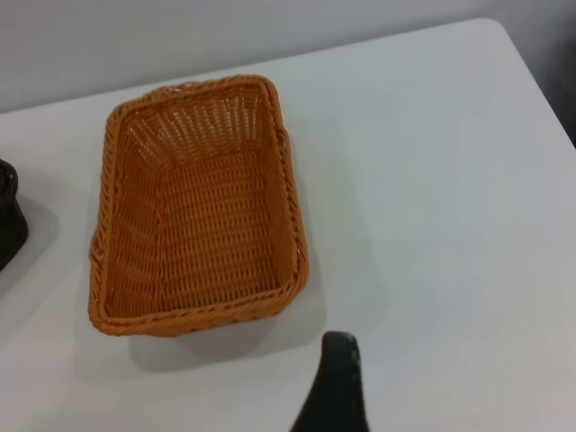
Seen from the camera, pixel (255, 123) lies at a depth of 68 cm.
From the look of it, pixel (385, 97) is 70 cm from the camera.
A string stretched from pixel (27, 274) to pixel (391, 166) would measure 44 cm.
From where the picture was taken, pixel (209, 158) is about 70 cm away.
In camera coordinates, pixel (533, 338) has a depth of 49 cm.
A straight line from pixel (209, 158) to pixel (255, 123) would be 7 cm long.
Pixel (64, 349) appears at a camera distance of 57 cm.
